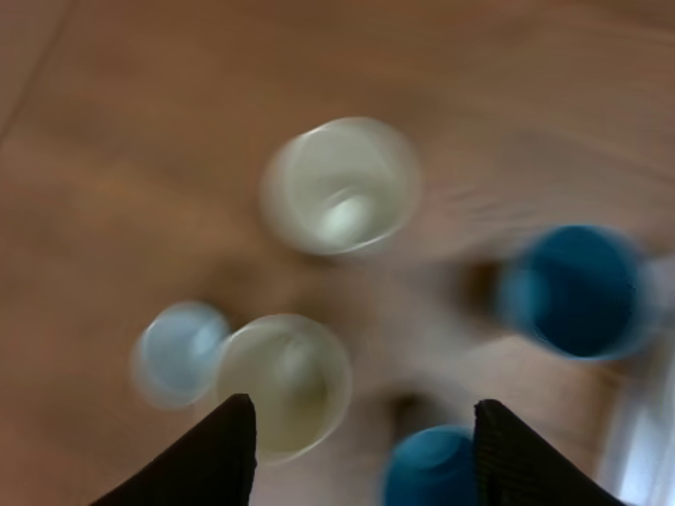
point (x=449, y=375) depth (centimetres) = 45.0
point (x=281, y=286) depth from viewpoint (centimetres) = 48.1
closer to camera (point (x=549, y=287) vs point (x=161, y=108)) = point (x=549, y=287)
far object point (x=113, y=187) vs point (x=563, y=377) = point (x=113, y=187)
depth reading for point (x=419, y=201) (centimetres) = 47.7
